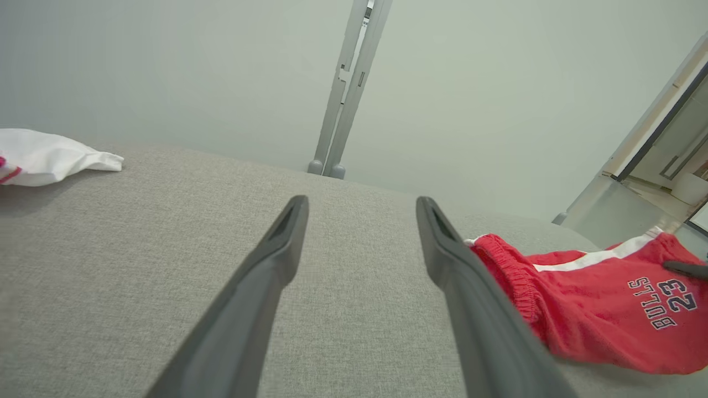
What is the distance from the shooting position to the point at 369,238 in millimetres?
333

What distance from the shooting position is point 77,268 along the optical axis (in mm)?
200

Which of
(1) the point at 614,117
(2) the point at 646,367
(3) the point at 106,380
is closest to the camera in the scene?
(3) the point at 106,380

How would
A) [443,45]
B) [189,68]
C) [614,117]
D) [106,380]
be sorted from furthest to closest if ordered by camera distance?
1. [614,117]
2. [443,45]
3. [189,68]
4. [106,380]

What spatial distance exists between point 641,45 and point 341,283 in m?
1.10

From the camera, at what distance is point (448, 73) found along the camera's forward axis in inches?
27.51

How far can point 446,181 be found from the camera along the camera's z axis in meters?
0.89

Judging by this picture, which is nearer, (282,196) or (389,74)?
(282,196)

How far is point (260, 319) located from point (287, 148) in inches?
28.24

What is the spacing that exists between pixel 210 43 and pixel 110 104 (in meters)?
0.28

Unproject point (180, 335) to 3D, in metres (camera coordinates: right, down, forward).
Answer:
(-0.123, 0.103, 0.186)

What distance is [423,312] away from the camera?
26.4 cm

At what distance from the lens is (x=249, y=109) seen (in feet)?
2.21

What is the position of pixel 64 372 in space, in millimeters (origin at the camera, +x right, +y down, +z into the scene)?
(-175, 111, 149)

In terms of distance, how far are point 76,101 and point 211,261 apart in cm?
67.7

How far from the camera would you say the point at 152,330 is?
0.598ft

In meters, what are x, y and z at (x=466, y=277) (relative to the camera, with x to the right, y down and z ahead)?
(0.029, 0.023, 0.070)

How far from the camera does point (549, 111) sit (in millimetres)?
809

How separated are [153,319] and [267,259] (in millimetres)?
185

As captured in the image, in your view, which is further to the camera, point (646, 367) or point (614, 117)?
point (614, 117)

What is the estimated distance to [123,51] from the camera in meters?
0.56

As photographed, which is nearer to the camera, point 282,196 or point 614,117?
point 282,196

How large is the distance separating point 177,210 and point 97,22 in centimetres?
55.7
